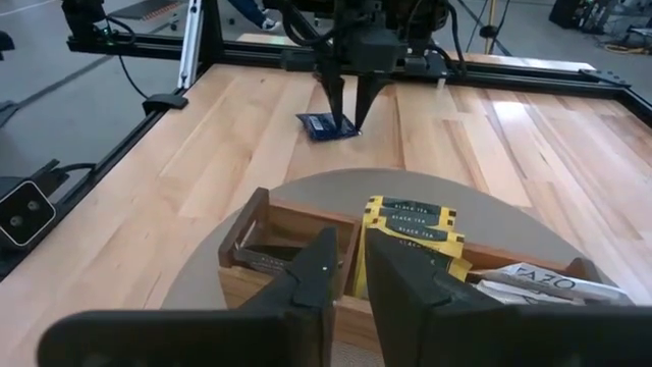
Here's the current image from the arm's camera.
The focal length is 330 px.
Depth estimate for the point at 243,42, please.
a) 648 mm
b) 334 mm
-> a
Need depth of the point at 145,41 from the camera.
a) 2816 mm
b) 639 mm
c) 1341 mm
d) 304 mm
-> b
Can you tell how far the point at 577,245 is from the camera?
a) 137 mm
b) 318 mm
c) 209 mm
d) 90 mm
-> b
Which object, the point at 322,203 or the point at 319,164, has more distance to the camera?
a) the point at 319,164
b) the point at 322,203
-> a
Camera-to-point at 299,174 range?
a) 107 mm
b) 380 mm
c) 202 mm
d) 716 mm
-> b
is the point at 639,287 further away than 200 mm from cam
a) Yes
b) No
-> a
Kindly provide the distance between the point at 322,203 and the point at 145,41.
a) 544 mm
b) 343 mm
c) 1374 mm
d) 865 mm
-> a
